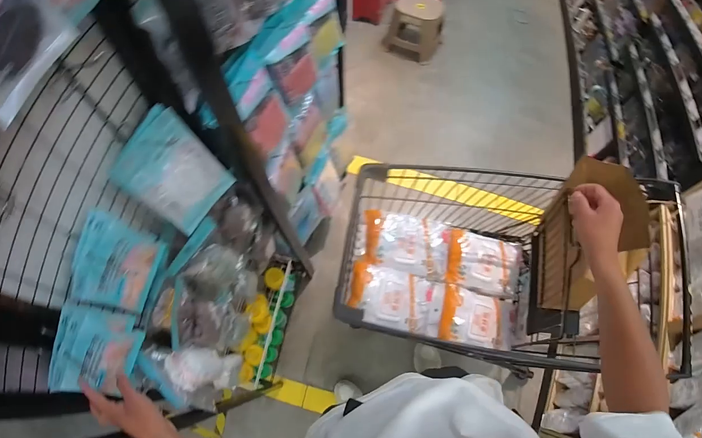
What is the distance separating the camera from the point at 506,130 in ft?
6.502

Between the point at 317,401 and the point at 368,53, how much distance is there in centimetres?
176.4

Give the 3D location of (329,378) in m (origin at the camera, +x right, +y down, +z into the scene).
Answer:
(-0.093, 0.606, 1.234)

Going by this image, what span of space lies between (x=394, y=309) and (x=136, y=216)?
632mm

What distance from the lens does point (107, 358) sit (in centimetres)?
39.4

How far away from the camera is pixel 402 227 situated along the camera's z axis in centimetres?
93.8

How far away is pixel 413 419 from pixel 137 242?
0.462m

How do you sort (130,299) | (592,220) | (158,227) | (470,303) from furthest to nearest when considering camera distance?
(470,303) > (158,227) > (130,299) > (592,220)

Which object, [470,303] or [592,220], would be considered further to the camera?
[470,303]

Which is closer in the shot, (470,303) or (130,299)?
(130,299)

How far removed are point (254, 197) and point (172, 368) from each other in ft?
1.225

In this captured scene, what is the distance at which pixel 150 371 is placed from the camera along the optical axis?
0.488 m

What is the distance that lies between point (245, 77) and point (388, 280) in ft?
1.928

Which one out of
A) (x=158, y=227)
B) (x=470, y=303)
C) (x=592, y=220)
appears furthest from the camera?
(x=470, y=303)

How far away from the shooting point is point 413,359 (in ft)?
4.027

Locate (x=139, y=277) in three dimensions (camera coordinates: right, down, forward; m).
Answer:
(-0.337, 0.084, 0.471)

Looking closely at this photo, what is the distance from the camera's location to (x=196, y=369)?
0.544m

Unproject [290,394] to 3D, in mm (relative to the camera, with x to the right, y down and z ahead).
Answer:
(-258, 683, 1239)

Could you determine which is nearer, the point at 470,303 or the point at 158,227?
the point at 158,227

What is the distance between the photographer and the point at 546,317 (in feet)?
2.288

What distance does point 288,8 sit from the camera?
63.2 cm

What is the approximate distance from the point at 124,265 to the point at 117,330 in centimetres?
10.6

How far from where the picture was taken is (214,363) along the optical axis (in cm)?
58.7
